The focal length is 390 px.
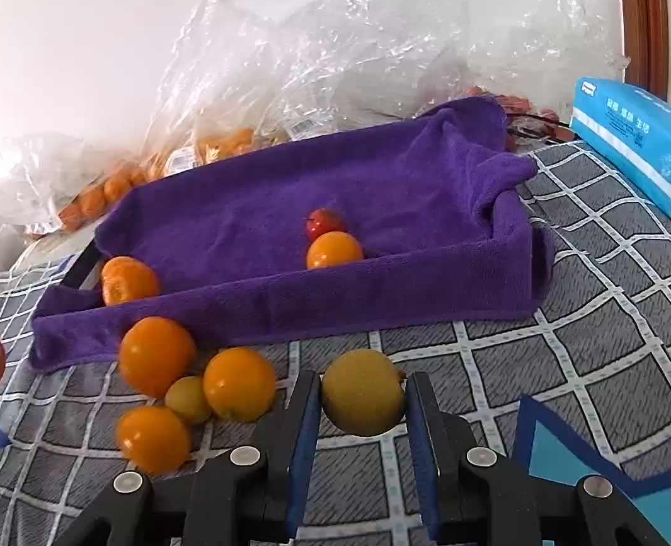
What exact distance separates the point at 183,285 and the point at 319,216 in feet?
0.35

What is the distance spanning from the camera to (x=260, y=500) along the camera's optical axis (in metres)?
0.07

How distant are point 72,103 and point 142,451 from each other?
1.906ft

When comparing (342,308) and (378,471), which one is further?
(342,308)

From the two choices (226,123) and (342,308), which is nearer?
(342,308)

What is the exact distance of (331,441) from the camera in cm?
15.1

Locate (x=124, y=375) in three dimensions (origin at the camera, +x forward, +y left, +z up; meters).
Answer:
(0.174, 0.110, -0.051)

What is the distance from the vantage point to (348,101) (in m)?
0.36

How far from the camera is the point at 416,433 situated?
0.09 m

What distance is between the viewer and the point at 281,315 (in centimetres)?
19.4

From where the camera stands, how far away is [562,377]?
0.465 feet

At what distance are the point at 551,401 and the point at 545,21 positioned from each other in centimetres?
42.1

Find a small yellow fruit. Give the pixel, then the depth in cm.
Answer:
(362, 400), 10.9 cm

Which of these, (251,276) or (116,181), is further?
(116,181)

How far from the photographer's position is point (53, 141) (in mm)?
372

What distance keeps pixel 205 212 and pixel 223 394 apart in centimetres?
23.5

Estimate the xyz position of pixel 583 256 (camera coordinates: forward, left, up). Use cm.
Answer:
(18.3, -13.6, 1.0)

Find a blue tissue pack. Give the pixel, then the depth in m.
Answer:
(658, 147), 0.190 m

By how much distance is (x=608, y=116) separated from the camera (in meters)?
0.24
